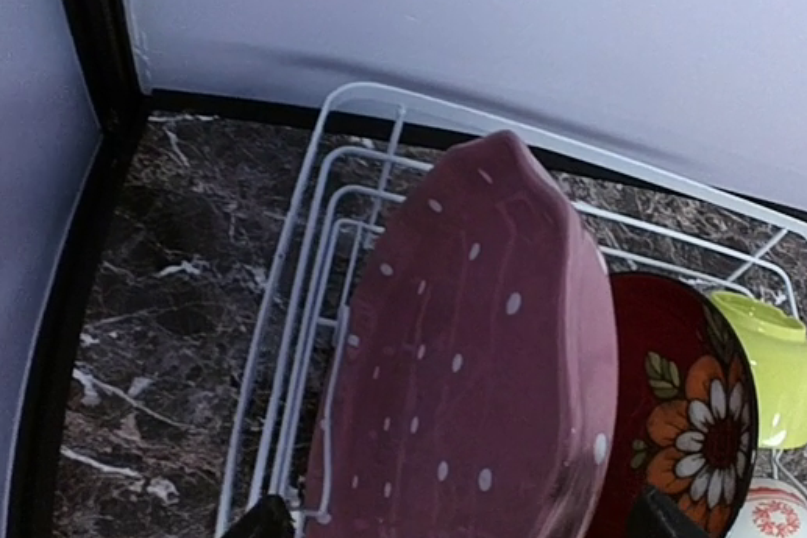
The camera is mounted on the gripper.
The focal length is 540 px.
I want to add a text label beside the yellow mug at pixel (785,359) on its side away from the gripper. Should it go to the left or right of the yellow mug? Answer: right
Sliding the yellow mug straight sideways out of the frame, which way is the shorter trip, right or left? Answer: right
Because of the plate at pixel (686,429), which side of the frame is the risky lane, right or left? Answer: right
